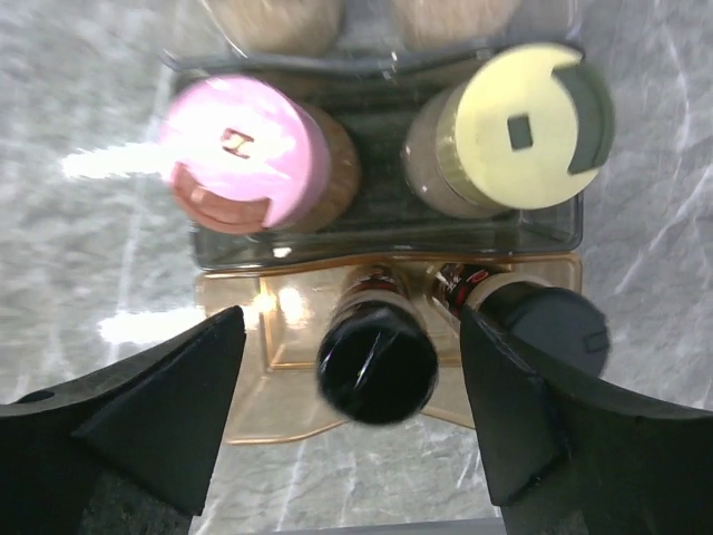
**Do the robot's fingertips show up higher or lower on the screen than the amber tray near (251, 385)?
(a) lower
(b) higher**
(b)

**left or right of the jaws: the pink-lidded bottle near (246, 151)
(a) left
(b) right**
(a)

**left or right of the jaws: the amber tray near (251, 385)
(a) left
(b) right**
(a)

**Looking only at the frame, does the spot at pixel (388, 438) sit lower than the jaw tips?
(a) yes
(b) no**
(a)

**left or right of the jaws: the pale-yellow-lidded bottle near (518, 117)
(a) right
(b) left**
(a)

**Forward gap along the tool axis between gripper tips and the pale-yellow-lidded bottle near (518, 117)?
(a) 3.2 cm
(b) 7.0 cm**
(a)

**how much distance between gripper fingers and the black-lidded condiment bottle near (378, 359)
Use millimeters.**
20 mm

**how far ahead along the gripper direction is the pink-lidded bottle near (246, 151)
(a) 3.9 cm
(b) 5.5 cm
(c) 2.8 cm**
(c)

